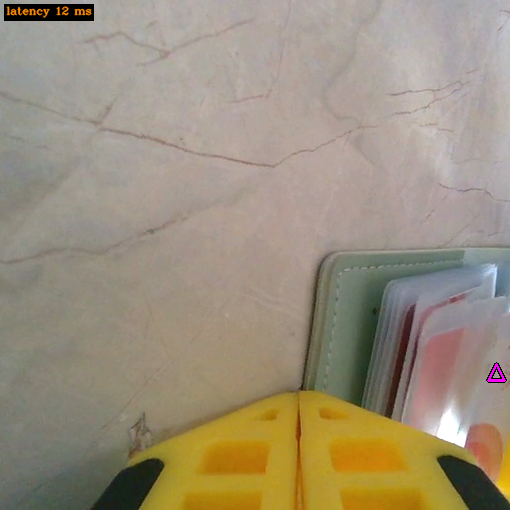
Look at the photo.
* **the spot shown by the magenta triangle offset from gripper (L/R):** 5.4 cm right
